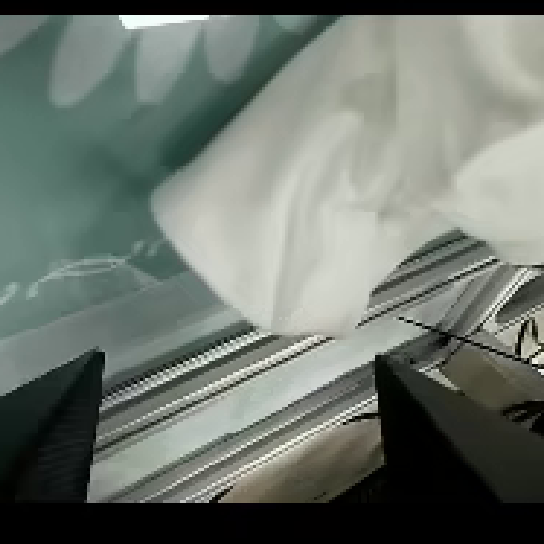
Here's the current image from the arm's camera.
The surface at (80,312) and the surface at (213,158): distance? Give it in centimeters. 6
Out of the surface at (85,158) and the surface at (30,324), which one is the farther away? surface at (30,324)
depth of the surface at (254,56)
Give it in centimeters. 17
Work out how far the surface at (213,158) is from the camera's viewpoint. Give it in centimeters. 18
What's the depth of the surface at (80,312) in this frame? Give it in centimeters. 20
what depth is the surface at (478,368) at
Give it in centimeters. 46
